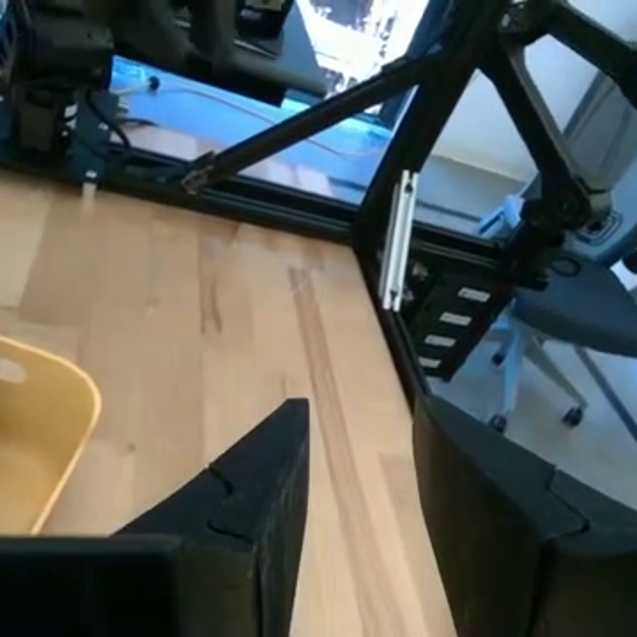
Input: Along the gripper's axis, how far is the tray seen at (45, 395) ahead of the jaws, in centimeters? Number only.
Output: 19
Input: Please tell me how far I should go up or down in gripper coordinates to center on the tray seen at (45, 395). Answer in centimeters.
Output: 9 down
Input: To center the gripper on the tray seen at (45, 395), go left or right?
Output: left
